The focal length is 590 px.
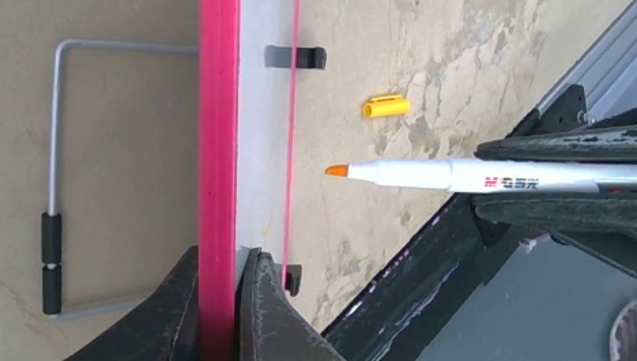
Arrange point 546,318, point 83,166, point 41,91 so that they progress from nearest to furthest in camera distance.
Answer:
point 41,91 → point 83,166 → point 546,318

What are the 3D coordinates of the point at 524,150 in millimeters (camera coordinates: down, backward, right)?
(-9, -177, 60)

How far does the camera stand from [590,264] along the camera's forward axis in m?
0.809

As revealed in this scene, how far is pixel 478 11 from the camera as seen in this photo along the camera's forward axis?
516 millimetres

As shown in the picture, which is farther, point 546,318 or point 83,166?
point 546,318

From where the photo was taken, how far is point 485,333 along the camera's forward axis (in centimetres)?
65.7

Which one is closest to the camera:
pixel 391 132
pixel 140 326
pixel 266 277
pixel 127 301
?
pixel 140 326

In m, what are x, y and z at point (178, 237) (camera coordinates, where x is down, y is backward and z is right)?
(0.036, -0.361, -0.088)

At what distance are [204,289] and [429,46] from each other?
41.7 centimetres

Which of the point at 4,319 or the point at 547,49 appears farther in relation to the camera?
the point at 547,49

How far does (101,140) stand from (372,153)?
8.86 inches

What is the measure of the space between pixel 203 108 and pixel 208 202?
16 mm

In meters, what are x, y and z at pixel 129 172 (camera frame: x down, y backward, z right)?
(-0.005, -0.327, -0.109)

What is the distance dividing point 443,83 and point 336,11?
0.463 feet

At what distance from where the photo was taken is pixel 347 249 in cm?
47.8

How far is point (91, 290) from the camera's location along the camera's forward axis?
1.079 ft

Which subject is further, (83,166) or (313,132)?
(313,132)

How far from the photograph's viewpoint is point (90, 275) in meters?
0.326

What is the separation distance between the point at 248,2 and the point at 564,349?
0.831m

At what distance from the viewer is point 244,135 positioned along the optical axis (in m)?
0.108

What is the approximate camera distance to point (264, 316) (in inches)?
3.87

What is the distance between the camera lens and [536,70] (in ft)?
1.989

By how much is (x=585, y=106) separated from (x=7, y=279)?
0.619 m
